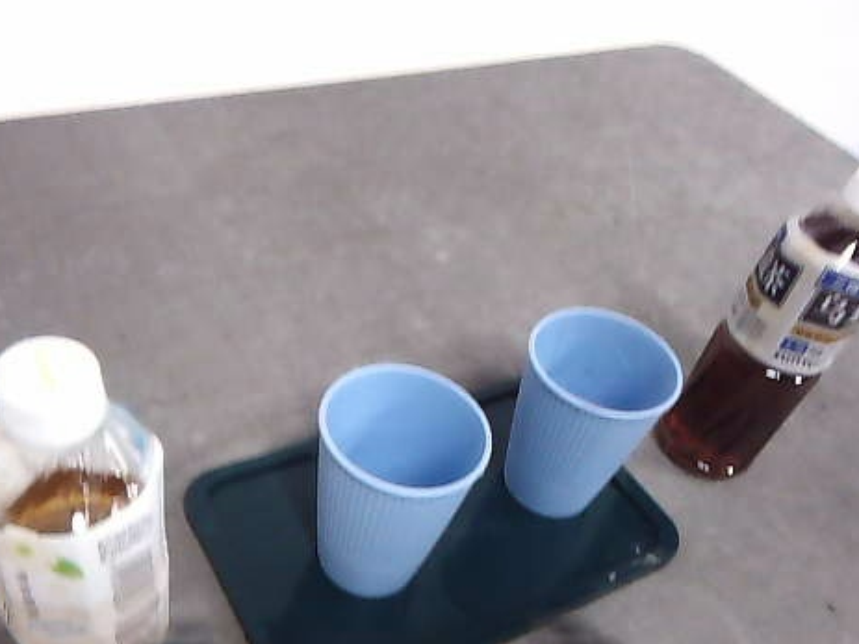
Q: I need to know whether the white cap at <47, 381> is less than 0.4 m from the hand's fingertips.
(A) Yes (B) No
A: (A) Yes
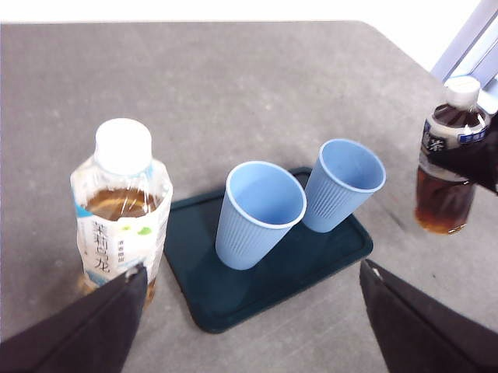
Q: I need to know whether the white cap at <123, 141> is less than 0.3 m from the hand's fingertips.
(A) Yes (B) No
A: (A) Yes
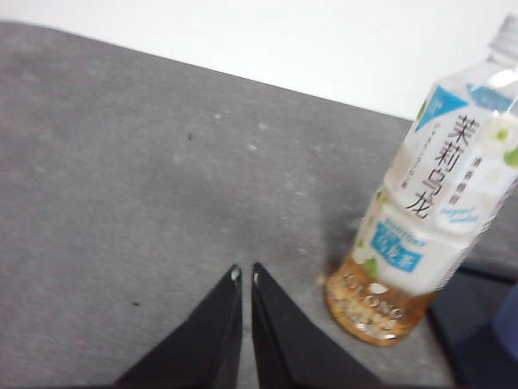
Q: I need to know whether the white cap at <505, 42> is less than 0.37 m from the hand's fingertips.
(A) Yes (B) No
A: (A) Yes
